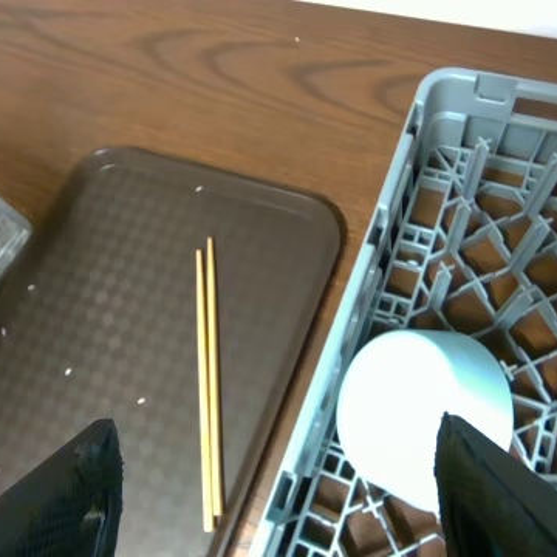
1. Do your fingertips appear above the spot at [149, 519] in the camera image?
yes
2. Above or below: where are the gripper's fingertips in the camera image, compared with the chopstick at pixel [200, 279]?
below
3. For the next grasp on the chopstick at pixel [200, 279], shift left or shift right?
left
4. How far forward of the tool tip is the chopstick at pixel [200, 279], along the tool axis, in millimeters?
353
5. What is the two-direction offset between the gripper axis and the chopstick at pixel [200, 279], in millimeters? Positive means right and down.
(-79, 127)
